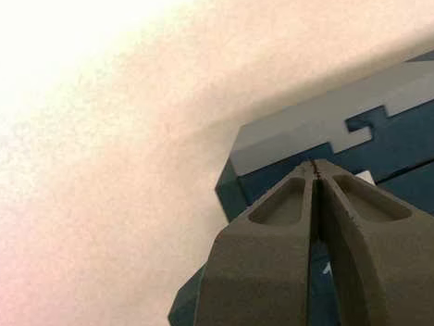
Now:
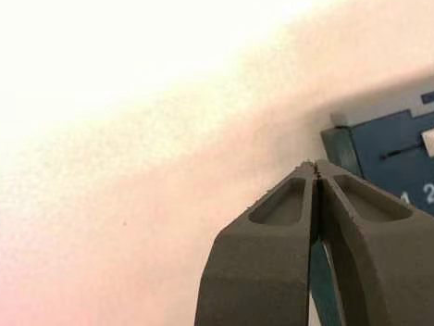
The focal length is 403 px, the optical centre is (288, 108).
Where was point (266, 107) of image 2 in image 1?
[159, 122]
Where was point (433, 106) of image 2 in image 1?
[364, 134]
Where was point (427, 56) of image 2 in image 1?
[370, 33]
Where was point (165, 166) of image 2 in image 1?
[33, 210]
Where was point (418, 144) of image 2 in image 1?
hidden
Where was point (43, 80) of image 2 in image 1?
out of view
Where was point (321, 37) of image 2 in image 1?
[224, 19]
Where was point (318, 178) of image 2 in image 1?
on the gripper
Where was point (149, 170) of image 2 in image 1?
[12, 218]
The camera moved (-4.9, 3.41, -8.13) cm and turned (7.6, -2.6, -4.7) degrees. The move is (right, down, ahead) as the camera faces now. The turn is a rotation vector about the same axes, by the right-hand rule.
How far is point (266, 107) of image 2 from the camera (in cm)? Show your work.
In image 1: (159, 122)
Lens distortion: small
With the camera's turn undone = (159, 122) rotated by (-7.6, 2.6, 4.7) degrees = (175, 166)
Parallax in x = 175 - 266 = -91 px
Pixels from centre = 175 - 288 = -113 px
Depth = (focal length · move right - pixels from centre · move ahead) / parallax = (403 · (-4.9) - (-113) · (-8.13)) / (-91) = (-1974.7 - 918.69) / (-91) = -2893.39 / (-91) = 31.8 cm
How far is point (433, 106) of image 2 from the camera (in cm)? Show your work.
In image 1: (364, 134)
Lens distortion: small
With the camera's turn undone = (364, 134) rotated by (-7.6, 2.6, 4.7) degrees = (380, 196)
Parallax in y = 196 - 106 = 90 px
Pixels from centre = 196 - 108 = 88 px
Depth = (focal length · move down - pixels from centre · move ahead) / parallax = (403 · 3.41 - 88 · (-8.13)) / 90 = (1374.23 - (-715.44)) / 90 = 2089.67 / 90 = 23.2 cm
